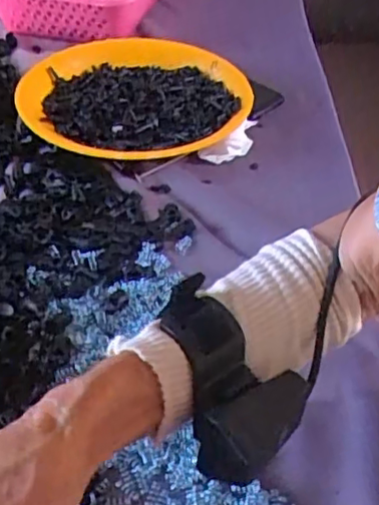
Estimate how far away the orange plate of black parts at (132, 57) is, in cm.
66.7
